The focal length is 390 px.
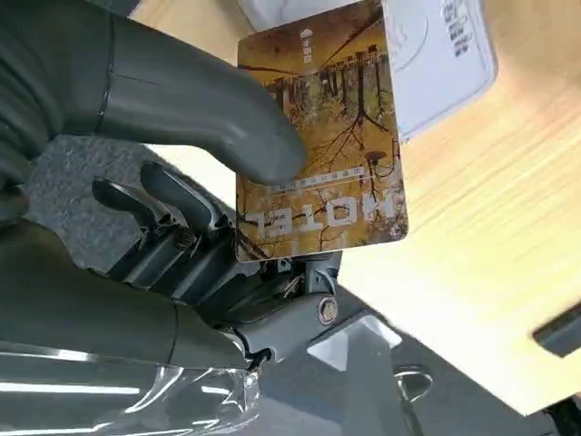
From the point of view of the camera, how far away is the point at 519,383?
445 mm

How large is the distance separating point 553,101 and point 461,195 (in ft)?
0.248

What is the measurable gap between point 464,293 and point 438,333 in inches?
2.12

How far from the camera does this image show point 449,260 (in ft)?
0.980

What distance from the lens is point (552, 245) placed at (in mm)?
297

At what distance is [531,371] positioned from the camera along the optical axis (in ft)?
1.402

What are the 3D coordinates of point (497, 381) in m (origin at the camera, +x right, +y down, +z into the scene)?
(0.235, 0.185, 0.433)

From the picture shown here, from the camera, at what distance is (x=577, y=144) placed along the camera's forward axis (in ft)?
0.793

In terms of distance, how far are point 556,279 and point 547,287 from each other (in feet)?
0.034

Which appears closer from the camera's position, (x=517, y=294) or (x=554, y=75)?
(x=554, y=75)

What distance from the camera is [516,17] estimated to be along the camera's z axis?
7.50 inches

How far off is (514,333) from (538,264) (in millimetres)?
97

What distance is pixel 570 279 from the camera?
324mm

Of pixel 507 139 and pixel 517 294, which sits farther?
pixel 517 294

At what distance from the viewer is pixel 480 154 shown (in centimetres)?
24.3

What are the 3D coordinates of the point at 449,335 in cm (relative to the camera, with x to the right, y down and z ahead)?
(14.8, 10.9, 35.9)
